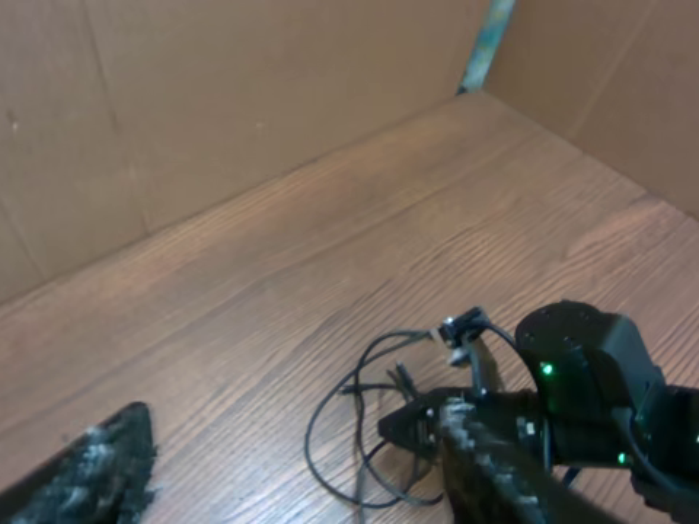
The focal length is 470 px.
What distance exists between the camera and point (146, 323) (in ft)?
1.864

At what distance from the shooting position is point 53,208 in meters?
0.527

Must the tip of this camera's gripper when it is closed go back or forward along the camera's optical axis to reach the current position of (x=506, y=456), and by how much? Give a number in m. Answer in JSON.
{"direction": "back", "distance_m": 0.021}

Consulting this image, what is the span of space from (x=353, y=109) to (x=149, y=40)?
1.237 ft

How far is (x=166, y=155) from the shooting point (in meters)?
0.591

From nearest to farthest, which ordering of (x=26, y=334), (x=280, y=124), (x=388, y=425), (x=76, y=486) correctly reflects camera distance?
(x=76, y=486) < (x=388, y=425) < (x=26, y=334) < (x=280, y=124)

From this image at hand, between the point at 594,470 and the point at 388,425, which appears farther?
the point at 594,470

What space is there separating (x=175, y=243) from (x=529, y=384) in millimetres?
499

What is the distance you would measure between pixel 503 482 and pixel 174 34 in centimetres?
55.2

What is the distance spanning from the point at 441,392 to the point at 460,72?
0.730 meters

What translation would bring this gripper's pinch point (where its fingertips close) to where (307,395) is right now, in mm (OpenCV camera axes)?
(-39, 119, 448)

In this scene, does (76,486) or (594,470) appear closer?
(76,486)

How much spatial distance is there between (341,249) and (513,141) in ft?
1.431

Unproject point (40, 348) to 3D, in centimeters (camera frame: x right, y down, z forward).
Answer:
(-36.8, 10.3, 52.7)

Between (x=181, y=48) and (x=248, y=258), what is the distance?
27.8 cm

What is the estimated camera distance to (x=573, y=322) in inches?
13.18

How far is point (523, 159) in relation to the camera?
88.0cm

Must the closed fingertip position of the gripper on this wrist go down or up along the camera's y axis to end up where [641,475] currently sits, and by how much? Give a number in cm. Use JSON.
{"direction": "down", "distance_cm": 10.1}

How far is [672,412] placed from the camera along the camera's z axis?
0.330 m

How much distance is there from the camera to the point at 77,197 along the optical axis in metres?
0.540

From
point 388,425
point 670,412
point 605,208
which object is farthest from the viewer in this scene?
point 605,208

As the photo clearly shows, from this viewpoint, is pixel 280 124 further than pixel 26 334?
Yes

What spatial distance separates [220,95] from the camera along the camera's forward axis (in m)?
0.589

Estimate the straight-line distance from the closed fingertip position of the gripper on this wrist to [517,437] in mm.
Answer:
321

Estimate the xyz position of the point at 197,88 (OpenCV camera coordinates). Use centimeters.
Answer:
(-18.6, -21.2, 56.0)

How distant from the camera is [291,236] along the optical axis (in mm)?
691

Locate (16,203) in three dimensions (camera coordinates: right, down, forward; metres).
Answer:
(-0.371, -0.066, 0.491)
